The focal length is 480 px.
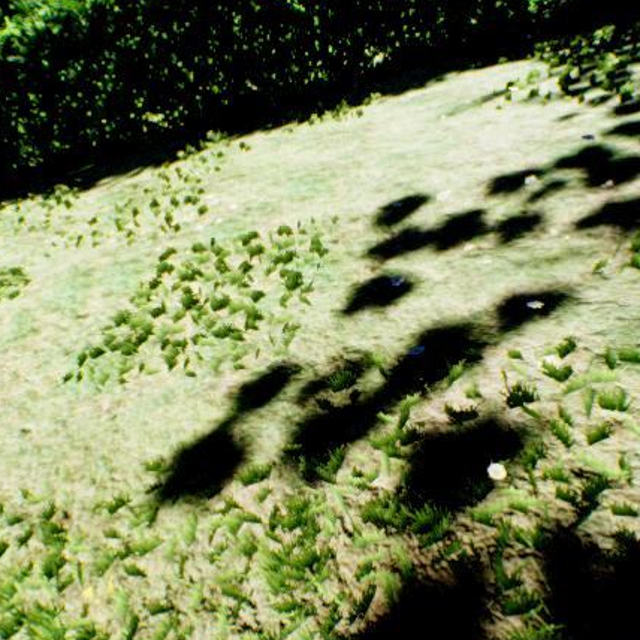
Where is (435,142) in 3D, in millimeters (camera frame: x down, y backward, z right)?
(-1566, -4340, 1036)

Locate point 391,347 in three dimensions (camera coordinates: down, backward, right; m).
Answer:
(0.14, -2.27, 0.34)

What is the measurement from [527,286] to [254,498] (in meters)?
1.57

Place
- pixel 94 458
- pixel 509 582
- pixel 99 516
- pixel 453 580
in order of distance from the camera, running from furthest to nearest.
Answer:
pixel 94 458 → pixel 99 516 → pixel 453 580 → pixel 509 582

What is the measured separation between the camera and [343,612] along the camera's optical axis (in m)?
1.36

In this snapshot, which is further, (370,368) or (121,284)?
(121,284)

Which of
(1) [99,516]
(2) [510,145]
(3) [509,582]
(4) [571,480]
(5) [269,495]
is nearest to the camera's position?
(3) [509,582]

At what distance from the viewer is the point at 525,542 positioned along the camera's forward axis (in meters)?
1.31

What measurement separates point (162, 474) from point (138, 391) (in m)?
0.74

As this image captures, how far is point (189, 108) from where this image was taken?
816 cm

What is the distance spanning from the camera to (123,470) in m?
2.19

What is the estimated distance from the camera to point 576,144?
11.3 ft

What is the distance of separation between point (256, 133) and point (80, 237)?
2820mm

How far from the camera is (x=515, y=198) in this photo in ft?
9.97

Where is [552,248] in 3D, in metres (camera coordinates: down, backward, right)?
(-0.36, -2.47, 1.20)

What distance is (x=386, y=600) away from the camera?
1.34 metres

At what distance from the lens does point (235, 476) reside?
1953 millimetres

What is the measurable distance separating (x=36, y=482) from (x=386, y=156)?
145 inches

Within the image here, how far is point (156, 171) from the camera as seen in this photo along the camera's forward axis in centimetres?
679

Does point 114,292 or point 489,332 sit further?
point 114,292

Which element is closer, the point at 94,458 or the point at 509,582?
the point at 509,582

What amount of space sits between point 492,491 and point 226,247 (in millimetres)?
2933

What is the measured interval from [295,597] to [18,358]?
115 inches
